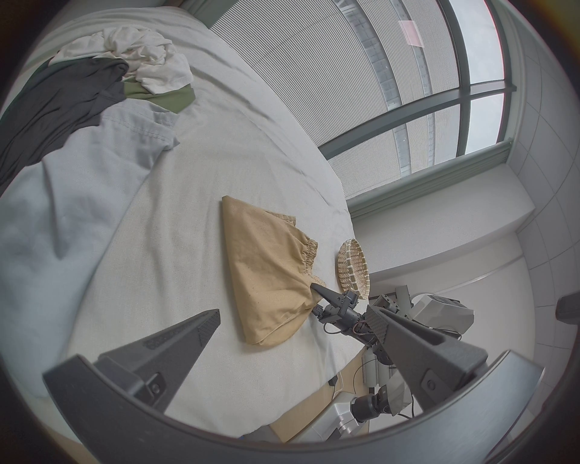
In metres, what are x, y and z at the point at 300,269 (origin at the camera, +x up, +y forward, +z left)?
(-0.085, 0.348, -0.025)

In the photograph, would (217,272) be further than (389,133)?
No

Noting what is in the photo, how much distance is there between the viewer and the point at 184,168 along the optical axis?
21.7 cm

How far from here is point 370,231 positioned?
1.869m

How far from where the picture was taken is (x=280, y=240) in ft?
1.057

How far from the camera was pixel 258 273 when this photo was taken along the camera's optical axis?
0.825 feet

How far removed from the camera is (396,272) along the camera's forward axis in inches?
71.10

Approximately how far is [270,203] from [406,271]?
2.240 metres

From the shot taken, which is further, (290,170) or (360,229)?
(360,229)

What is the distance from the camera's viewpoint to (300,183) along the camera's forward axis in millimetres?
590

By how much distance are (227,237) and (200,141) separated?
0.668ft

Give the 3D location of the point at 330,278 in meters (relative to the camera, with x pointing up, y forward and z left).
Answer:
(-0.167, 0.535, -0.147)

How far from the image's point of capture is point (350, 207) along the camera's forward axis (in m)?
1.784

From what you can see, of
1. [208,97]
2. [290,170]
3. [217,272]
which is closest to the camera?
[217,272]

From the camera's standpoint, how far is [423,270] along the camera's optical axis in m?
1.830

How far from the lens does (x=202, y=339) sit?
0.066 m

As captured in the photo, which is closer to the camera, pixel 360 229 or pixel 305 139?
pixel 305 139

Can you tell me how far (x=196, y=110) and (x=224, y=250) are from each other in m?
0.318

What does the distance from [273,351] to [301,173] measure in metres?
0.608

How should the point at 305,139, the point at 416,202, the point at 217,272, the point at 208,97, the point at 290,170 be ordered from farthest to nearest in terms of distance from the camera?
1. the point at 416,202
2. the point at 305,139
3. the point at 290,170
4. the point at 208,97
5. the point at 217,272

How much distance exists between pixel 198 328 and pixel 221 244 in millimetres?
194

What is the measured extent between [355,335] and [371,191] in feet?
5.618

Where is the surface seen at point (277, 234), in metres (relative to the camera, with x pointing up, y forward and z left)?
(-0.006, 0.317, 0.025)
